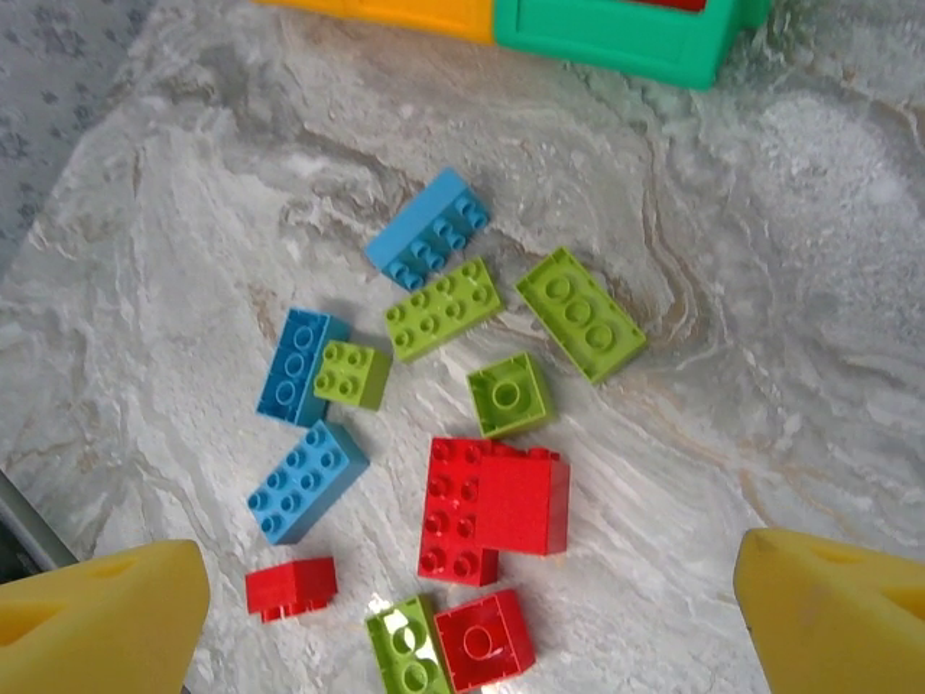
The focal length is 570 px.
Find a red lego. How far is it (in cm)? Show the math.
Position in the image: (299, 586)
Opposite edges: (248, 599), (335, 578)
Span in pixels = √((335 − 248)² + (599 − 578)²) = 89 px
Real span ≈ 4.2 cm
Distance from the camera = focal length × real span ÷ span in pixels = 570 × 4.2 ÷ 89 = 26.9 cm
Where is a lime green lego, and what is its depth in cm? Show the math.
Position in the image: (586, 321)
Opposite edges: (555, 337), (605, 293)
Span in pixels = √((605 − 555)² + (337 − 293)²) = 67 px
Real span ≈ 3.1 cm
Distance from the camera = focal length × real span ÷ span in pixels = 570 × 3.1 ÷ 67 = 26.4 cm
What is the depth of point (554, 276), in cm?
27.4
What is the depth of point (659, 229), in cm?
27.1
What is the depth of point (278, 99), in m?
0.420
